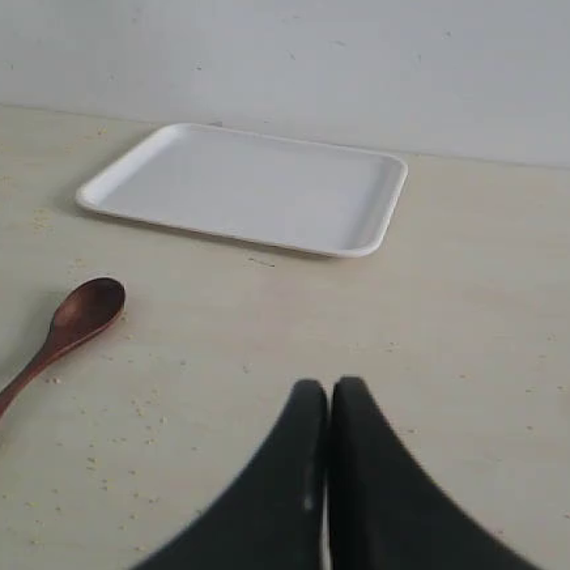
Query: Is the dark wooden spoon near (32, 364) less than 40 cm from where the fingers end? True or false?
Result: True
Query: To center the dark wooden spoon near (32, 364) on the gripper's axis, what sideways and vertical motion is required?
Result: Left by 17.1 cm / down by 11.8 cm
